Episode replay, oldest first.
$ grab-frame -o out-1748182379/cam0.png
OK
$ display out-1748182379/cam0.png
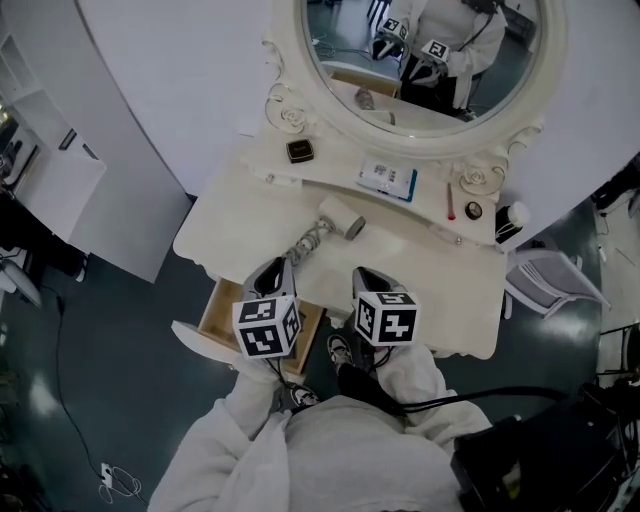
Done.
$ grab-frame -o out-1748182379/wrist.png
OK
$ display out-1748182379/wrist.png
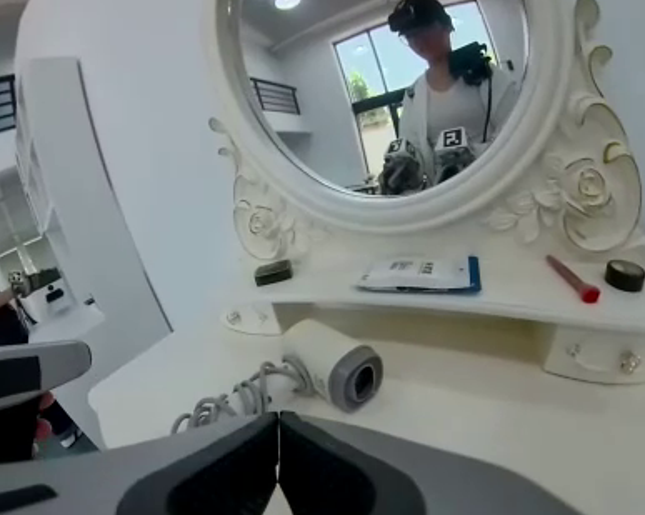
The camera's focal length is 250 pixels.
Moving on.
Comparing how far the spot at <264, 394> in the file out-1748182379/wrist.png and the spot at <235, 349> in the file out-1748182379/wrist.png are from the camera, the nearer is the spot at <264, 394> in the file out-1748182379/wrist.png.
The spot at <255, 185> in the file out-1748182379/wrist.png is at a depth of 18.0 inches.
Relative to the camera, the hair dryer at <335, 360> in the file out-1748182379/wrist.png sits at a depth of 9.4 inches.
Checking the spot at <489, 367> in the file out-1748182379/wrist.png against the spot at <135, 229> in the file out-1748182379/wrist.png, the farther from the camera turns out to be the spot at <135, 229> in the file out-1748182379/wrist.png.
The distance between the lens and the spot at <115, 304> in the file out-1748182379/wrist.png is 31.4 inches.
